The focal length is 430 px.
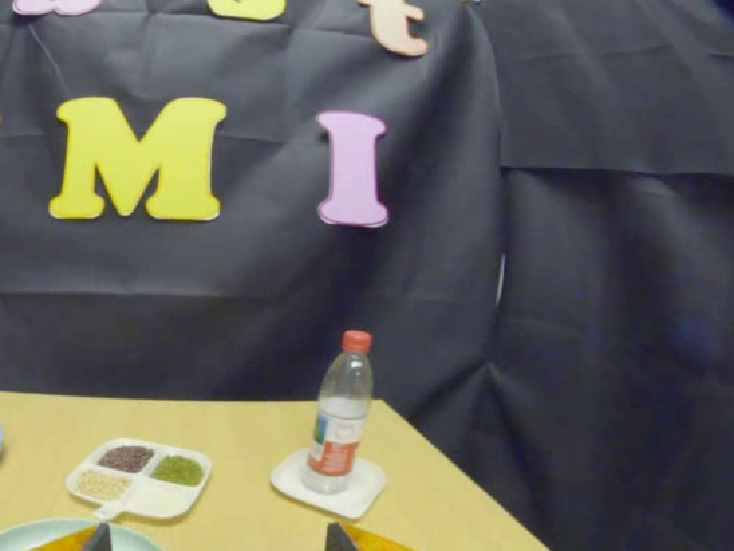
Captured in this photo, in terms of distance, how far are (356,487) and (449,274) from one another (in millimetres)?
687

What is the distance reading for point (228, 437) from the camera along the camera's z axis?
58.1 cm

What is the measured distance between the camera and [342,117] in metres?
0.96

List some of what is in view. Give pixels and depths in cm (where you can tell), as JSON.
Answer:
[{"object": "water bottle", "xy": [339, 412]}, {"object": "white coaster", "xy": [328, 484], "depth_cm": 46.9}]

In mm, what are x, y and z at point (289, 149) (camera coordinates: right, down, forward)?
(-153, -325, 921)

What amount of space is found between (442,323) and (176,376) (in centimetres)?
64.8

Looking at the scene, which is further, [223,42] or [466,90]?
[466,90]

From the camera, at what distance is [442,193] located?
3.467ft

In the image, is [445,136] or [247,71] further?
[445,136]

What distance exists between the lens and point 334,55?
95.6 centimetres

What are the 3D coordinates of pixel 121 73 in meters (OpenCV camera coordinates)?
(-0.473, -0.538, 0.732)

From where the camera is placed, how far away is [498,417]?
1.04 metres

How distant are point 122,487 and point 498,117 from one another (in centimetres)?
125.4

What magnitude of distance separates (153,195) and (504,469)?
1.12 metres

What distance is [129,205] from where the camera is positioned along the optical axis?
2.541ft

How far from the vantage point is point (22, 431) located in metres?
0.44

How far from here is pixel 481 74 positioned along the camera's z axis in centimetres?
108.0

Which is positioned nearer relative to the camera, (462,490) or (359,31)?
(462,490)
